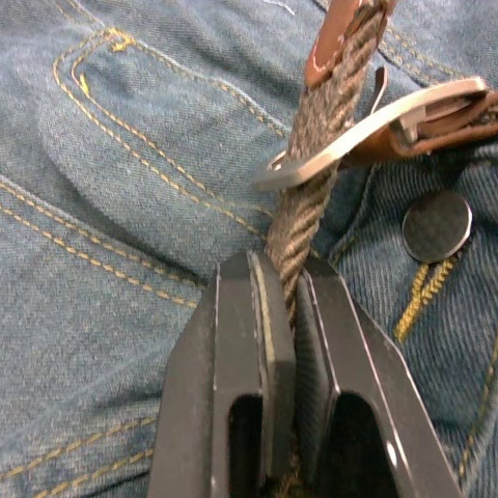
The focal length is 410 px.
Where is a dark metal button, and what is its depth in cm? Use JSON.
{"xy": [439, 226], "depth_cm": 8.7}
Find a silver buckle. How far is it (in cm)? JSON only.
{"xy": [379, 118], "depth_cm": 7.4}
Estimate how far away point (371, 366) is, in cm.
6.1
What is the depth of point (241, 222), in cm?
11.3
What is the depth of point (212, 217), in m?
0.12
